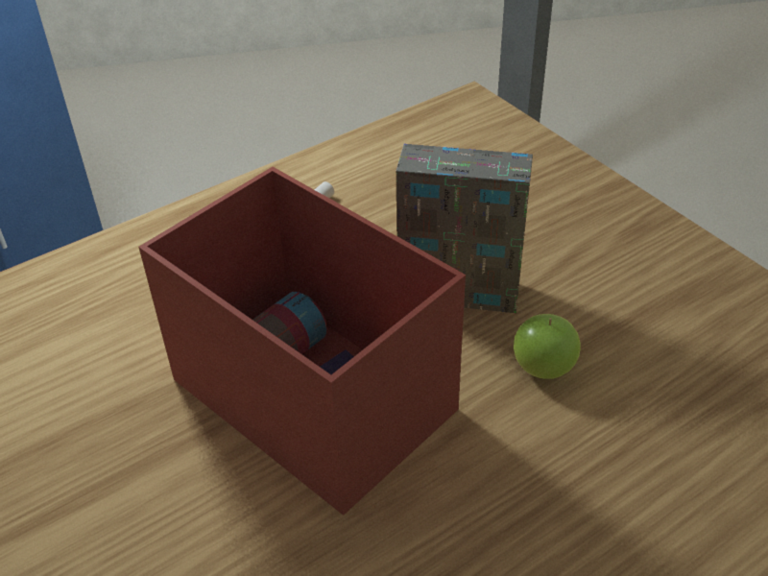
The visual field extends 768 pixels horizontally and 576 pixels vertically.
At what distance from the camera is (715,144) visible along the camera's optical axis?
9.862 ft

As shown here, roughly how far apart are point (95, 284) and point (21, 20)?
2.661 ft

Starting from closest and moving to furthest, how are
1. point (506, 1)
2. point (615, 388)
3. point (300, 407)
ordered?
point (300, 407), point (615, 388), point (506, 1)

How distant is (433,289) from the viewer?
1.01 meters

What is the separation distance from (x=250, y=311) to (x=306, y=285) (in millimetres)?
82

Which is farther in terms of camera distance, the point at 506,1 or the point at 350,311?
the point at 506,1

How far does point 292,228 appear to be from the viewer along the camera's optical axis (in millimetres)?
1154

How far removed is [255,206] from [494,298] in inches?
13.36

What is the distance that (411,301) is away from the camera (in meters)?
1.06

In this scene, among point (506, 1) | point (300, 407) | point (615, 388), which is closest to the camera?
point (300, 407)

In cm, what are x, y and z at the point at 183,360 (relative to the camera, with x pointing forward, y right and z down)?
(110.4, -23.9, 8.7)

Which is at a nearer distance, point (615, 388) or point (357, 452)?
point (357, 452)

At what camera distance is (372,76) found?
3373 mm

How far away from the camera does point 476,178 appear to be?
1101 millimetres

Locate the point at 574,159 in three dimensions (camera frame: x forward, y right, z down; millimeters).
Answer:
(1496, 309, -208)

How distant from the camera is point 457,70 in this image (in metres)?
3.39

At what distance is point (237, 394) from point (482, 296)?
14.42 inches

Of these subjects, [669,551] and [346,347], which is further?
[346,347]

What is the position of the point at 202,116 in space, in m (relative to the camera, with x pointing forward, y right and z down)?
(3.197, -0.630, -0.594)

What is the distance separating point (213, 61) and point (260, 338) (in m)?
2.76

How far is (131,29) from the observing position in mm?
3393

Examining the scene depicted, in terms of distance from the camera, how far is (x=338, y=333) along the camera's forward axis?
1.22 metres

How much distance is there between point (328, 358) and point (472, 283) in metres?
0.21
